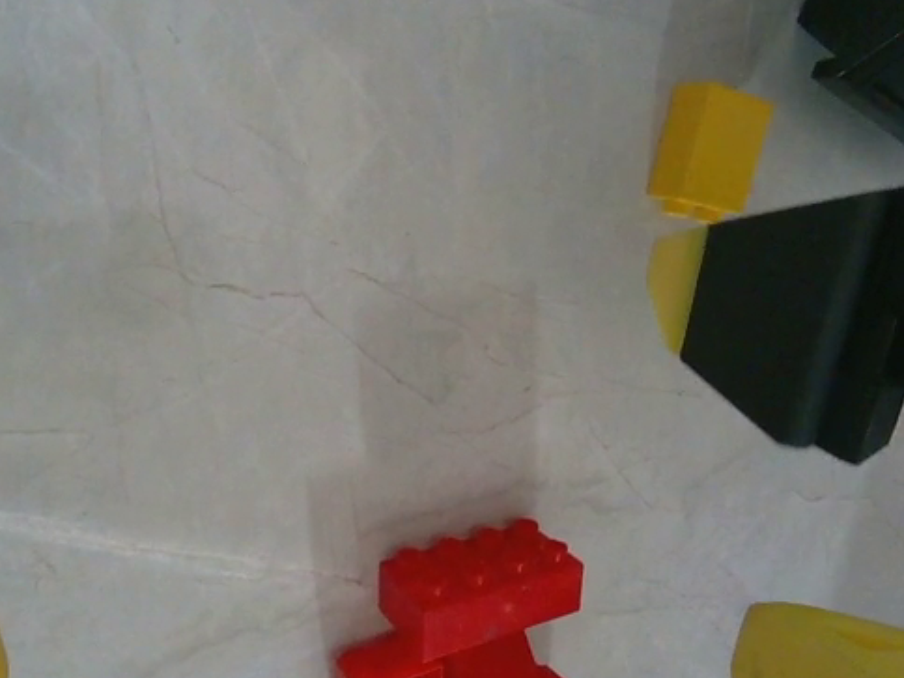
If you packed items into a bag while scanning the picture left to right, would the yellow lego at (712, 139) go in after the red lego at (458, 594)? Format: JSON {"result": "yes"}
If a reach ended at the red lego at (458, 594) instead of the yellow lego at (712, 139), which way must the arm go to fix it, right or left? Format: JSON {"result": "right"}
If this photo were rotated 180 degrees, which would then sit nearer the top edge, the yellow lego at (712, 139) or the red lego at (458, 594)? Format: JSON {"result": "the red lego"}
